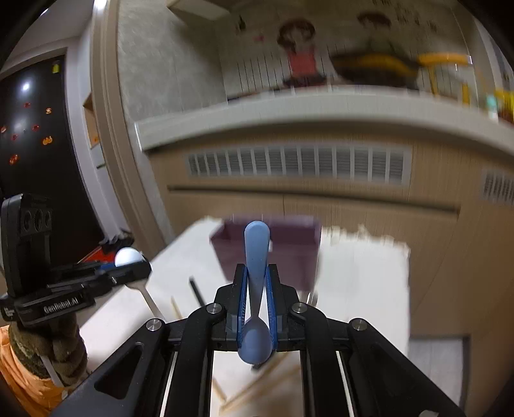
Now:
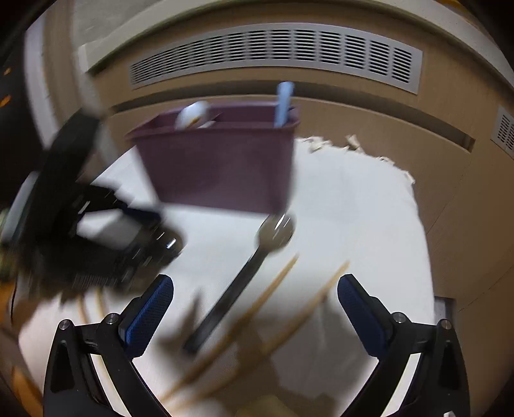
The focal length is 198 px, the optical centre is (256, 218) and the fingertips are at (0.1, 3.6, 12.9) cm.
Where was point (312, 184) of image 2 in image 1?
[330, 270]
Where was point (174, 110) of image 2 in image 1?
[236, 218]
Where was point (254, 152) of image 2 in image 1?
[294, 257]
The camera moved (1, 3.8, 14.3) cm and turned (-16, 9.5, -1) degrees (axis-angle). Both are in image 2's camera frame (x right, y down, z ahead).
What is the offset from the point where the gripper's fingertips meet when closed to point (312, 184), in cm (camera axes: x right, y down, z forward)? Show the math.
In image 1: (330, 270)
Lens distortion: too large to triangulate
Depth ~ 25.4 cm
Right of the camera ~ 7.5 cm
Down from the camera ~ -4.4 cm
Offset = (right, down, depth) - fingertips = (7.5, -4.4, 25.4) - (0.1, 3.6, 12.9) = (7.4, -8.0, 12.5) cm
Between the fingers? no
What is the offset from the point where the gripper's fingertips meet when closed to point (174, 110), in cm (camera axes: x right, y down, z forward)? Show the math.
In image 1: (236, 218)
Lens distortion: too large to triangulate
Depth ~ 22.2 cm
Right of the camera ~ -10.9 cm
Down from the camera ~ -14.6 cm
Offset = (right, down, depth) - fingertips = (-10.9, -14.6, 22.2) - (0.1, 3.6, 12.9) = (-11.0, -18.2, 9.3) cm
Between the fingers? no
